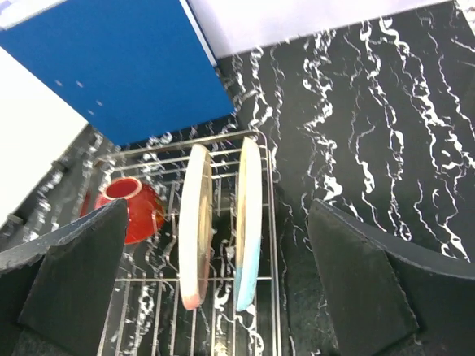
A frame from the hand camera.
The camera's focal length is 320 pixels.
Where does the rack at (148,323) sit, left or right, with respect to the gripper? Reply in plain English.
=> The lateral correction needed for the rack is to the left.
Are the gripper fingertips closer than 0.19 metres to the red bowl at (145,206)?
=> Nope.
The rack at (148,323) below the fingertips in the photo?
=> Yep.
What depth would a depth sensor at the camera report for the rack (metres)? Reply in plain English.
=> The distance from the camera to the rack is 0.494 metres.
